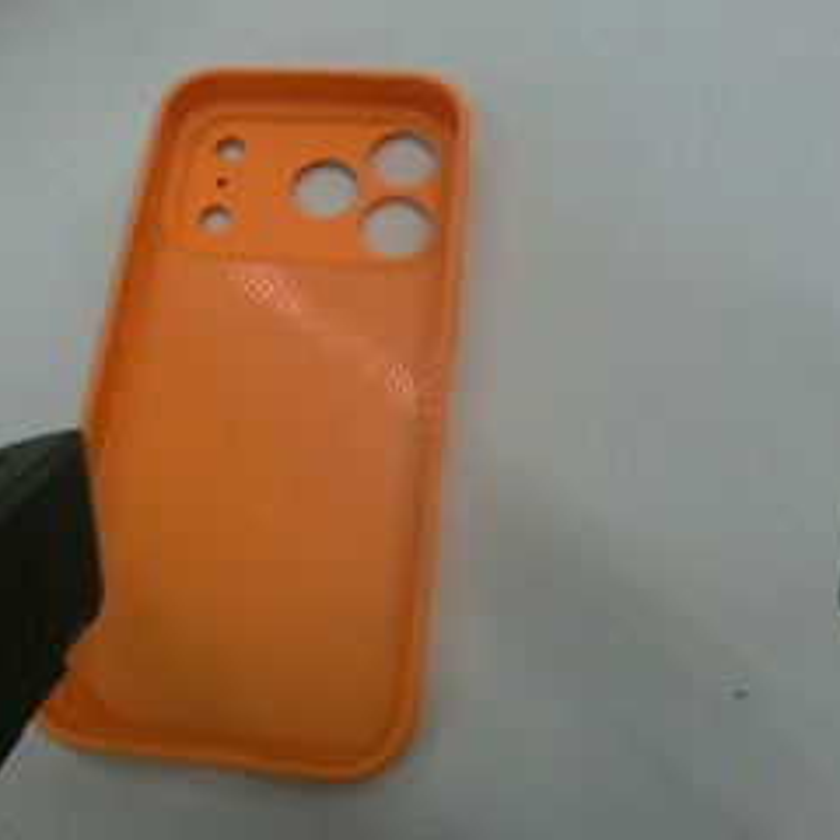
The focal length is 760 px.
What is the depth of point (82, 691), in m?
0.149
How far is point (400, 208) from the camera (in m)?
0.184
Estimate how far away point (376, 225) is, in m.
0.183
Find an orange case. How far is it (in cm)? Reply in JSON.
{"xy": [271, 362], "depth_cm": 17.1}
